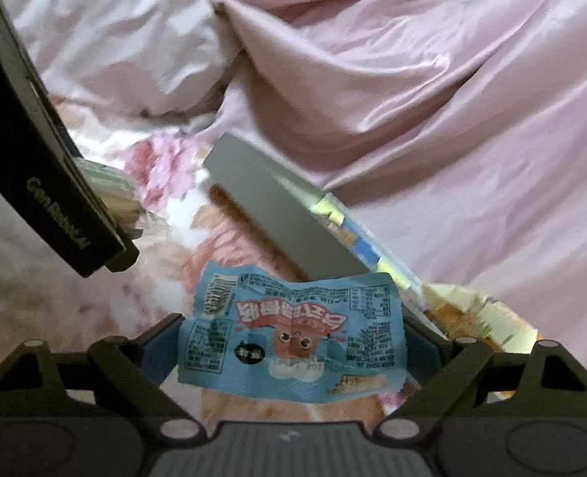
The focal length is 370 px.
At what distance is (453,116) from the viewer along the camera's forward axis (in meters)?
0.458

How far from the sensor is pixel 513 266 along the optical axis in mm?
474

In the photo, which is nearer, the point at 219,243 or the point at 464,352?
the point at 464,352

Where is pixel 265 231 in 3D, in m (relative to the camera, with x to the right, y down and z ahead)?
(-0.020, -0.005, 0.270)

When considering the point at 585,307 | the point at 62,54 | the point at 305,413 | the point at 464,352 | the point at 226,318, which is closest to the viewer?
the point at 464,352

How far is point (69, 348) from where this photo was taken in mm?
159

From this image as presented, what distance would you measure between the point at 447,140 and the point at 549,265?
0.240 m

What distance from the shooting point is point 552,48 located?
416 millimetres

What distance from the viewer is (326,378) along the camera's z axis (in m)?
0.120

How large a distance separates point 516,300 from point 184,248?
0.457 metres

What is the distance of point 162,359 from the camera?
0.109 metres

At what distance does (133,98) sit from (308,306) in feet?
1.174

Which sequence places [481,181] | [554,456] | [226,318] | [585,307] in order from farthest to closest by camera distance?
[481,181] > [585,307] > [226,318] > [554,456]

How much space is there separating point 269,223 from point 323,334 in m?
0.150

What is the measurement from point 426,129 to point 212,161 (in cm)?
30.9

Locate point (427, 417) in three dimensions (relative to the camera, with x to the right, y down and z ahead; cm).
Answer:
(2.4, 3.3, 5.9)

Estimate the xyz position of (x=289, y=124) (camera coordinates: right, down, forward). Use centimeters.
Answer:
(-0.5, -15.2, 48.5)

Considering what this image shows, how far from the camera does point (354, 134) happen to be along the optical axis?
474 mm

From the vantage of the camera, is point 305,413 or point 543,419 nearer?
point 543,419

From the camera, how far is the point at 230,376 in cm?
11.9

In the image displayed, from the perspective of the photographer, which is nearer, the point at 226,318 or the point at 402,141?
the point at 226,318

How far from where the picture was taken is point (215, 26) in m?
0.378

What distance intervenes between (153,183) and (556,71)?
0.624m
